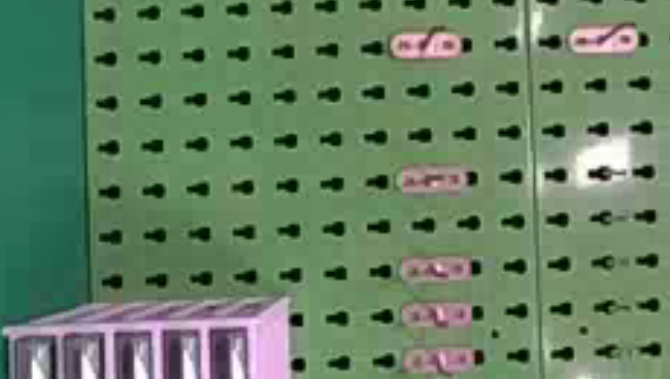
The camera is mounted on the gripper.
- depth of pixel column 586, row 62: 27 inches
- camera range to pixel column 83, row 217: 29 inches
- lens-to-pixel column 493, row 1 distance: 28 inches
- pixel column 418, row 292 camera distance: 27 inches
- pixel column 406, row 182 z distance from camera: 28 inches
